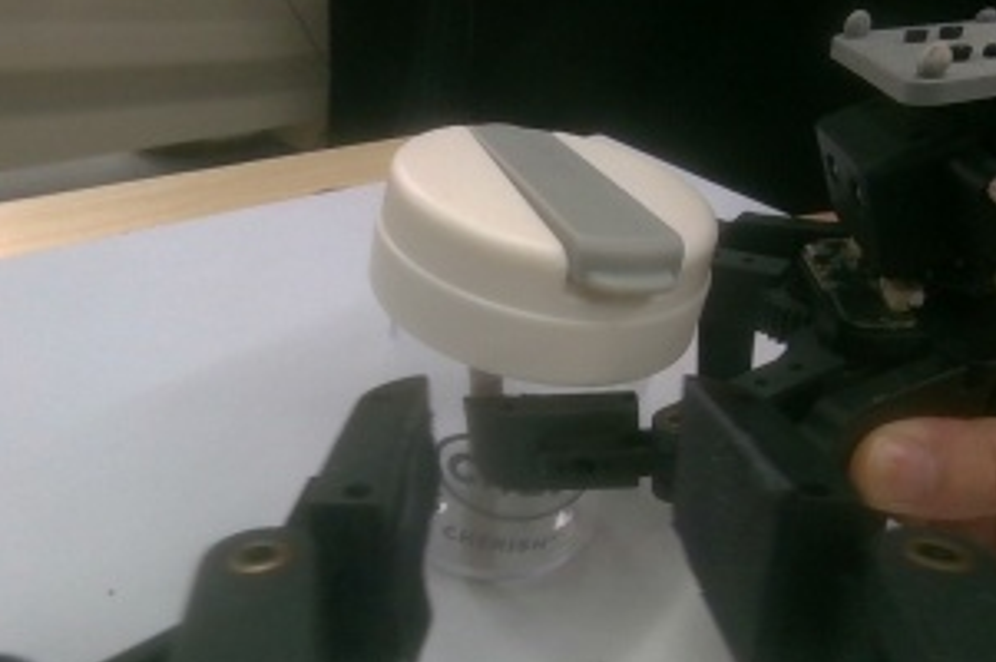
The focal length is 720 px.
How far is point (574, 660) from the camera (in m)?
0.201
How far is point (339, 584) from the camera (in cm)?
7.7
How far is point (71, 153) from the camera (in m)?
1.385
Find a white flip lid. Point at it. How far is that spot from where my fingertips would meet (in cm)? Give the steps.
Where the fingertips would meet: pixel (547, 438), depth ≈ 11.4 cm
White flip lid: pixel (547, 233), depth ≈ 14.6 cm
Forward = object depth − fingertip depth = 14.6 − 11.4 = 3.2 cm
Right of the fingertips ≈ 0.3 cm
Down from the fingertips ≈ -3.9 cm
Straight-line distance = √(forward² + right² + down²) = √(3.2² + 0.3² + (-3.9)²) = 5.1 cm
